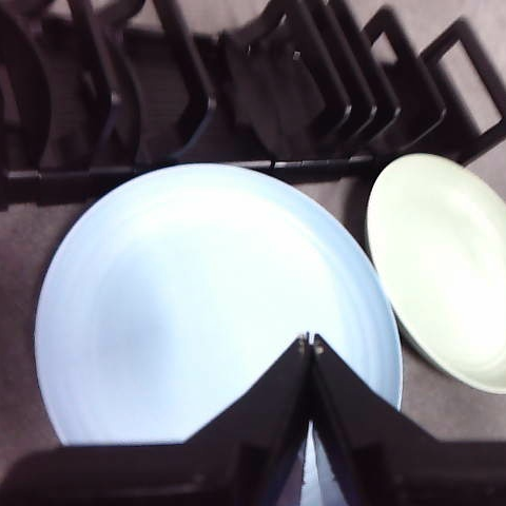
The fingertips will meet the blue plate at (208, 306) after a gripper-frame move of 5.8 cm left, 5.2 cm down and 13.0 cm forward.
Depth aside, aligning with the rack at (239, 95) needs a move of 4.8 cm left and 5.8 cm up.
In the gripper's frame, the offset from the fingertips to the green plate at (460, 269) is 12.8 cm right, 8.3 cm down and 26.2 cm forward.
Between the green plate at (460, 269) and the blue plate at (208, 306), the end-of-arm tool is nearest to the blue plate.
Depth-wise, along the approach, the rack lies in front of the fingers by 23.4 cm.
